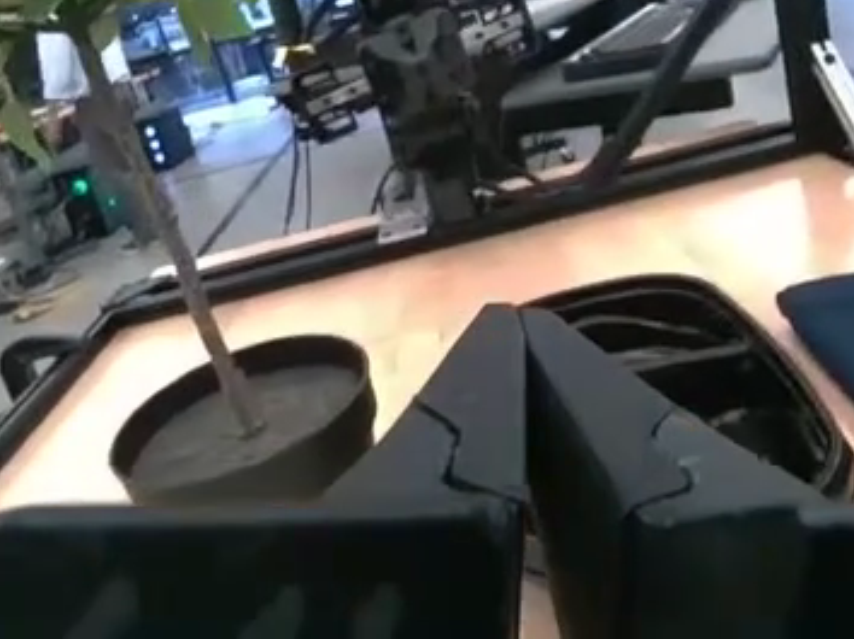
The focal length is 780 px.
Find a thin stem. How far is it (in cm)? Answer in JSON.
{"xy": [119, 124], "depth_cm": 32.1}
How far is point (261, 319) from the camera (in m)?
0.730
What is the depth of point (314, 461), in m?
0.322
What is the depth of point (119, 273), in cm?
391.7
